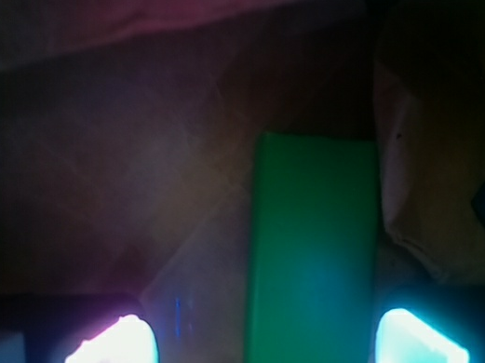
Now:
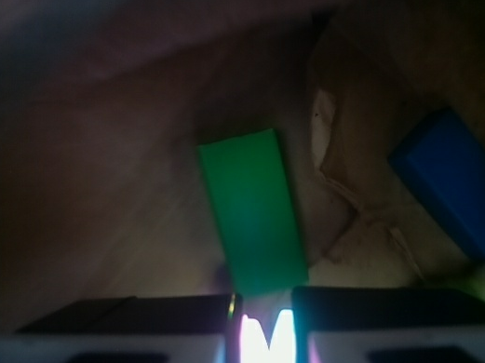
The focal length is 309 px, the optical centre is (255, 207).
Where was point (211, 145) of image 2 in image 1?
moved
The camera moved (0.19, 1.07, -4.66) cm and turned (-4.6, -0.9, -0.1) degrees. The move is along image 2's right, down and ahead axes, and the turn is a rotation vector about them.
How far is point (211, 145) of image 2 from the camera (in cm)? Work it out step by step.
Same point in image 1: it moved, so can't triangulate
Depth by eye ≈ 9.3 cm
